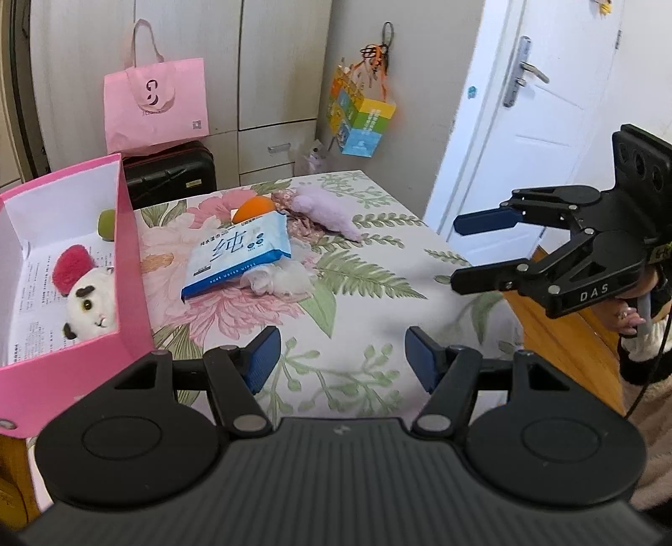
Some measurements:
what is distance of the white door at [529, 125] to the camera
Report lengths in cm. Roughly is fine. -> approximately 80 cm
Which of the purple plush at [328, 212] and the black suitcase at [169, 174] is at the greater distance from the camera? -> the black suitcase
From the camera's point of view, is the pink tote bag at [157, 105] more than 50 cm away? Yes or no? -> yes
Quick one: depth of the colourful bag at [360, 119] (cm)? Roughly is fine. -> approximately 81 cm
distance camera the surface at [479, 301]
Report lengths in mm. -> approximately 368 mm
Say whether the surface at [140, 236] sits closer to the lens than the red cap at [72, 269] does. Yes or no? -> no
